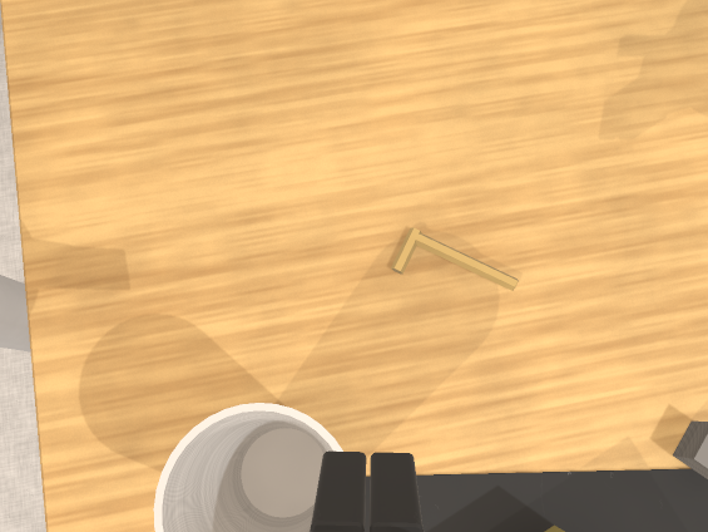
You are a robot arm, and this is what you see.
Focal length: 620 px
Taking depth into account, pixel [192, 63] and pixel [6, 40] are 11.6 cm apart.
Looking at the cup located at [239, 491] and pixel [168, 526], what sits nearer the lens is pixel [168, 526].
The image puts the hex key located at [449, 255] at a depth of 36.4 cm.
